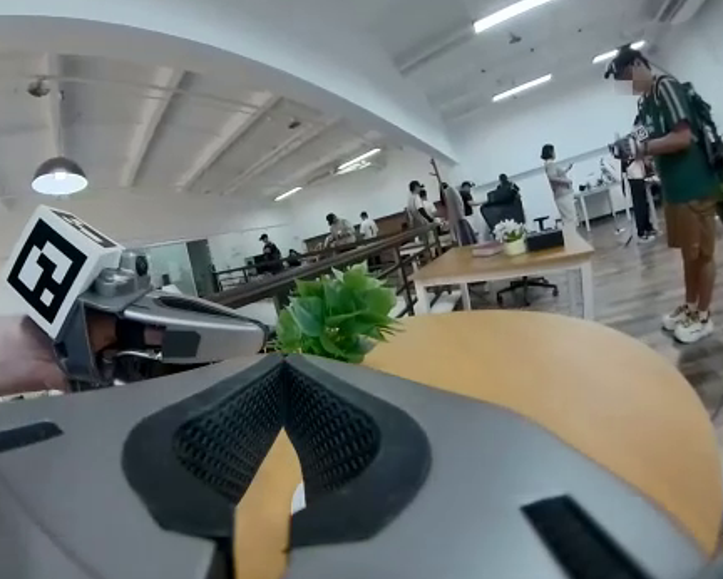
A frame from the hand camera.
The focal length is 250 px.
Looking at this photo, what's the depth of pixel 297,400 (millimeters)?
approximately 94 mm
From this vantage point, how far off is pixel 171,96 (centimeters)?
approximately 214.7 cm
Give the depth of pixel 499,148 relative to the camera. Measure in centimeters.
approximately 509.5 cm
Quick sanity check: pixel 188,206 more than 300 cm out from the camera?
yes
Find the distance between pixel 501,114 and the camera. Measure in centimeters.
approximately 480.9 cm
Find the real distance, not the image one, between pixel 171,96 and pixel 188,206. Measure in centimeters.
approximately 340.5 cm
